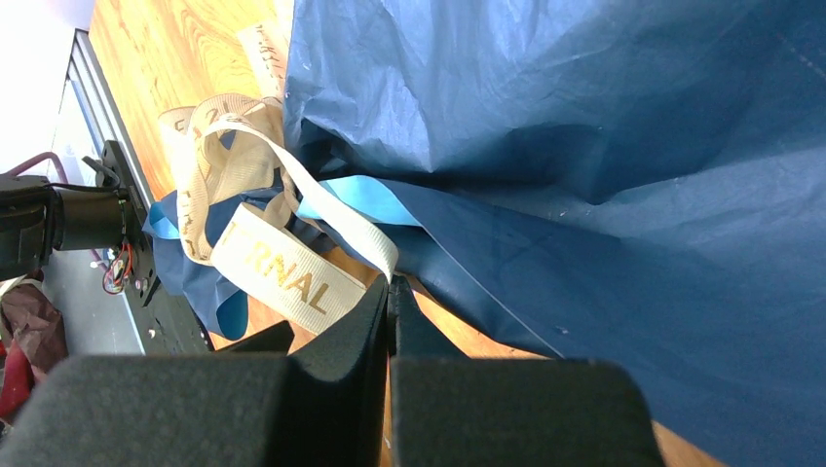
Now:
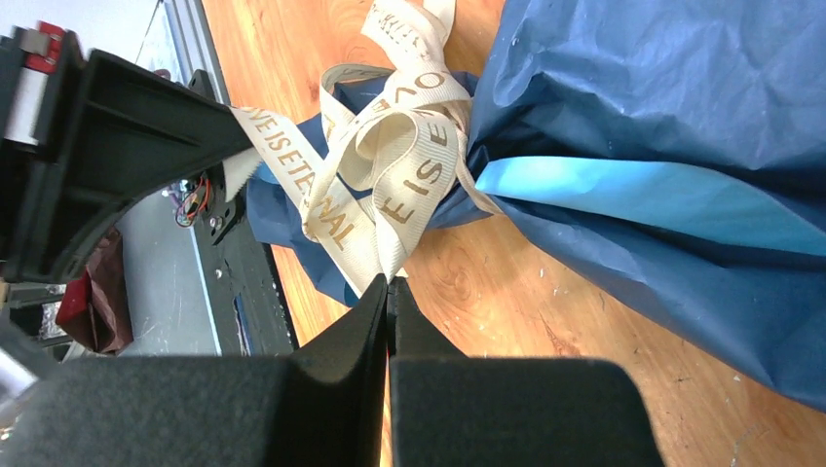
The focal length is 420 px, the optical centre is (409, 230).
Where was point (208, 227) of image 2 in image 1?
[136, 290]
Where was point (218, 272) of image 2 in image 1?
[151, 332]
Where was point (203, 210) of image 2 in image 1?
[129, 274]
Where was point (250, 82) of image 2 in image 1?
[155, 145]
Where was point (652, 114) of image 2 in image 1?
[368, 140]
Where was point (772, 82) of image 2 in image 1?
[423, 107]
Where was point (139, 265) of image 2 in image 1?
[81, 340]
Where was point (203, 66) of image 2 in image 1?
[113, 137]
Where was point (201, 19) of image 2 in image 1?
[105, 92]
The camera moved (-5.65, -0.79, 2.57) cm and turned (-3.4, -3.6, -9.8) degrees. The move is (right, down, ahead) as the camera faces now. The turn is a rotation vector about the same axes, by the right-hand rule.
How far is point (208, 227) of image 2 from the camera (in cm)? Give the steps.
In image 1: (136, 290)
Lens distortion: small
Corrected for the turn = (136, 290) rotated by (3.4, 3.6, 9.8) degrees = (169, 220)
Disparity in x = 169 - 208 = -39 px
Pixels from centre = 169 - 409 = -240 px
Depth = (focal length * move right - pixels from centre * move ahead) / disparity = (420 * (-5.65) - (-240) * 2.57) / (-39) = (-2373 - (-616.8)) / (-39) = -1756.2 / (-39) = 45.0 cm
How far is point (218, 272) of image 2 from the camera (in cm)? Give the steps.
In image 1: (151, 332)
Lens distortion: small
Corrected for the turn = (151, 332) rotated by (3.4, 3.6, 9.8) degrees = (177, 262)
Disparity in x = 177 - 218 = -41 px
Pixels from centre = 177 - 409 = -232 px
Depth = (focal length * move right - pixels from centre * move ahead) / disparity = (420 * (-5.65) - (-232) * 2.57) / (-41) = (-2373 - (-596.24)) / (-41) = -1776.76 / (-41) = 43.3 cm
